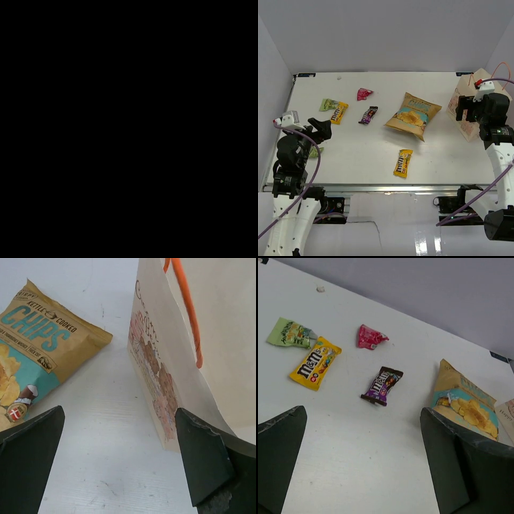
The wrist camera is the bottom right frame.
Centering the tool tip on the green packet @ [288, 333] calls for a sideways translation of 180 millimetres to the left.
